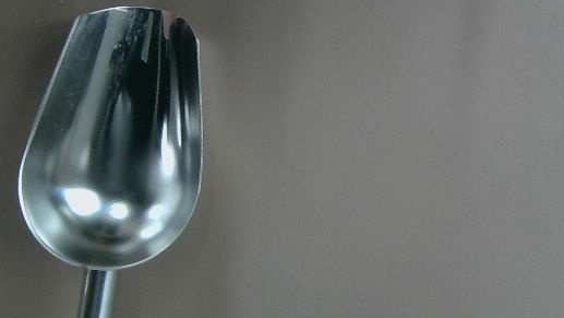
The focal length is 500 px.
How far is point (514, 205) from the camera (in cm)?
34.3
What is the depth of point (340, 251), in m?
0.34
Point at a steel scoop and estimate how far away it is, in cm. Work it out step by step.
Pixel: (115, 146)
Opposite edges: (22, 159), (190, 218)
Span in the image = √((190 - 22)² + (218 - 159)²) = 178 px
Actual span ≈ 9.7 cm
Distance from the camera = focal length × actual span / span in the image = 500 × 9.7 / 178 = 27.2 cm
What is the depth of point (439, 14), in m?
0.32
